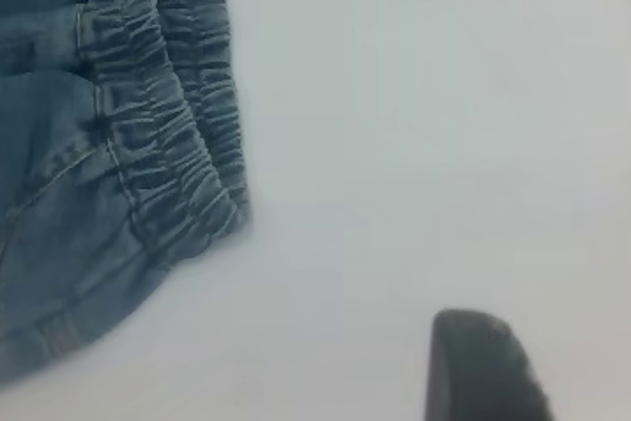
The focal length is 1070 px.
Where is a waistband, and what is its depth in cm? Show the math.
Pixel: (170, 78)
Endpoints: (94, 74), (228, 61)
Apparent span = sqrt((228 - 94)^2 + (74 - 61)^2) = 135 px
Actual span ≈ 6.8 cm
Distance = focal length * actual span / apparent span = 1070 * 6.8 / 135 = 53.9 cm
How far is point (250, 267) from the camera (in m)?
0.47
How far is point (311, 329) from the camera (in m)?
0.46
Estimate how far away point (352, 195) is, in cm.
48.9
